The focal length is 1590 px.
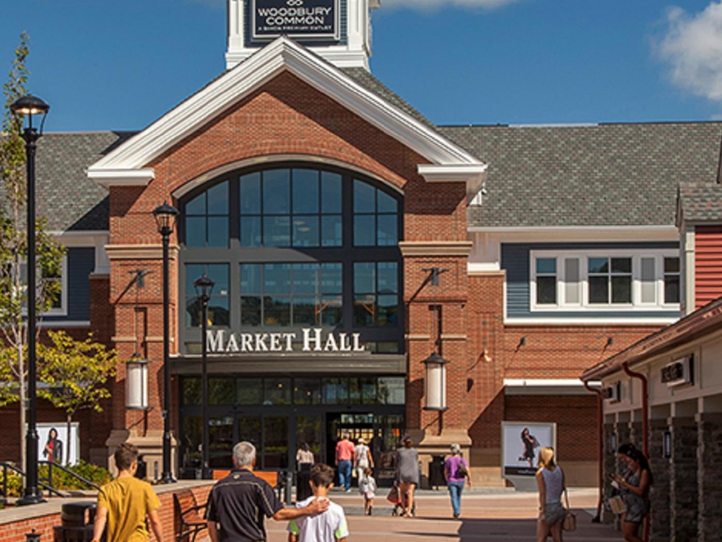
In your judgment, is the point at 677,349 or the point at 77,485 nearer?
the point at 677,349

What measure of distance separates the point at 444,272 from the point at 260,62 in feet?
26.6

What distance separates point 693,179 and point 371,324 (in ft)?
38.2

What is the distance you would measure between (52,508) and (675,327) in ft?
26.8

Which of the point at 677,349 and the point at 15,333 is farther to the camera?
the point at 15,333

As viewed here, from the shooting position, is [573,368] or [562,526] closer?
[562,526]

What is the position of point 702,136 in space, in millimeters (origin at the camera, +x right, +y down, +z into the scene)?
(11454, -4529, 53872)

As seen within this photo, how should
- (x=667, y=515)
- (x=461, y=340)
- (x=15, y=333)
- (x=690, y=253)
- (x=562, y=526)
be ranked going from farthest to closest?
(x=461, y=340) > (x=15, y=333) > (x=690, y=253) > (x=667, y=515) > (x=562, y=526)

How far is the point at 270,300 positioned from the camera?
47.1 meters

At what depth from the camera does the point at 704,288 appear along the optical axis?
31.6 meters

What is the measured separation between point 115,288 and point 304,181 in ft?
20.9

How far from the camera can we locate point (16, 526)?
15.8 meters

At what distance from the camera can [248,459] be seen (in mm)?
14111

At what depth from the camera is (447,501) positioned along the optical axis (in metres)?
41.2

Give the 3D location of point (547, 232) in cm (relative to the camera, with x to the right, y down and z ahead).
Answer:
(567, -117, 4865)

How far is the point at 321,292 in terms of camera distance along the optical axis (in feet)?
155

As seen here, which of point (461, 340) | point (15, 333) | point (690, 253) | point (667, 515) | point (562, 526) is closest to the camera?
point (562, 526)

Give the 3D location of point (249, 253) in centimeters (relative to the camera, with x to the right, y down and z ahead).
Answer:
(-330, -53, 4714)

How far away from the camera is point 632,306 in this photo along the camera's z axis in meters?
48.5

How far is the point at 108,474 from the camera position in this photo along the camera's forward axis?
33715 mm

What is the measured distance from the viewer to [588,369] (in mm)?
43604

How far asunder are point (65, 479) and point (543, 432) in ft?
71.1

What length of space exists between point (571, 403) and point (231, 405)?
10.2 meters
